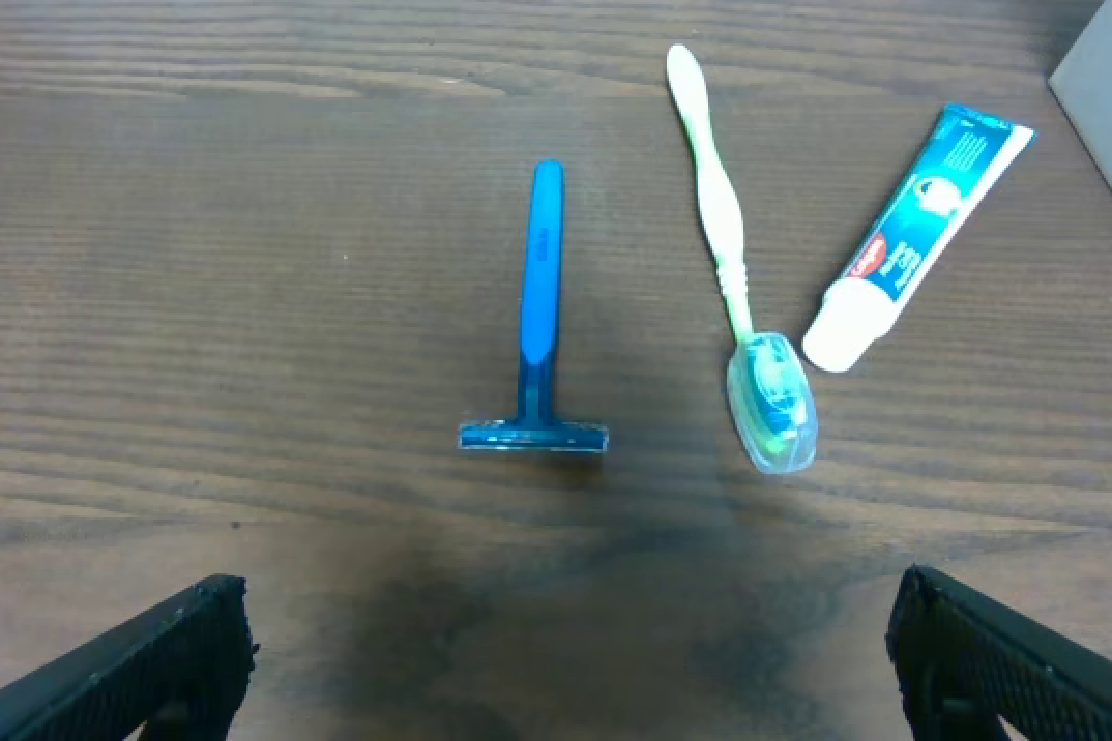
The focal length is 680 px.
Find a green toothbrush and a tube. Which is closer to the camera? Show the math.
Green toothbrush: at (769, 392), depth ≈ 18.4 cm
Tube: at (976, 143), depth ≈ 24.0 cm
Depths: 18.4 < 24.0
Closer: green toothbrush
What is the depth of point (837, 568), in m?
0.18
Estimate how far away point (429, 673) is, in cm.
17.0
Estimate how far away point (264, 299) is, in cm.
22.8
